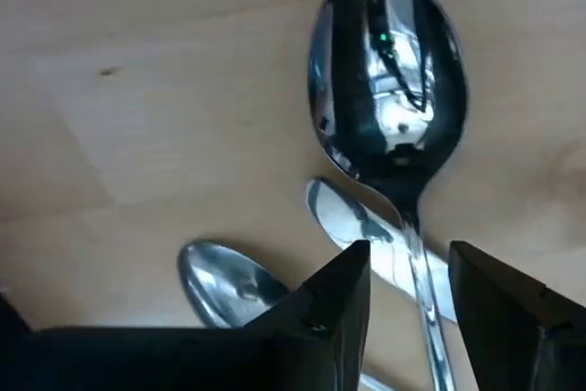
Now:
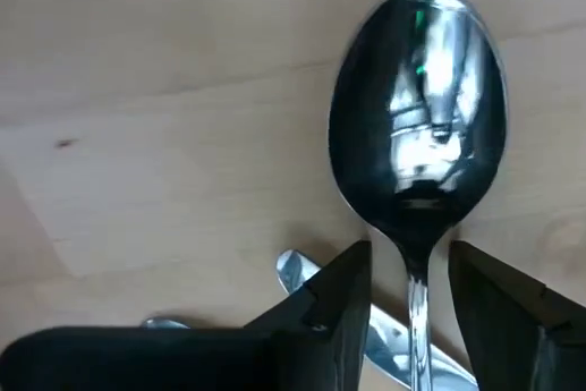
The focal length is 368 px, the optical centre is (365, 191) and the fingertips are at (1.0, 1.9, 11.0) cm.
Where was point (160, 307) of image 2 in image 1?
[199, 233]
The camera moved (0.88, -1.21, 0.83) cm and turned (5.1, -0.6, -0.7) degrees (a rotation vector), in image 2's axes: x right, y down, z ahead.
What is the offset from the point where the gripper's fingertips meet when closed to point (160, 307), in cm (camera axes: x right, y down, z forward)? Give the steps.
Match in image 1: (199, 233)
Lens distortion: small
With the camera's turn undone = (199, 233) rotated by (-5.1, 0.6, 0.7) degrees = (201, 264)
Disparity in y = 264 - 307 = -43 px
Pixels from centre = 264 - 191 = 73 px
Depth = (focal length * move down - pixels from centre * move ahead) / disparity = (368 * (-1.21) - 73 * 0.83) / (-43) = (-445.28 - 60.59) / (-43) = -505.87 / (-43) = 11.8 cm
Right of the camera = (x - centre x) * depth / focal length = (160 - 365) * 11.8 / 368 = -6.6 cm
Down from the camera = (y - centre y) * depth / focal length = (307 - 191) * 11.8 / 368 = 3.7 cm
From the fingertips = (right, down, depth) - fingertips = (-6.6, 3.7, 11.8) - (1.0, 1.9, 11.0) = (-7.6, 1.8, 0.8) cm
Between the fingers? no
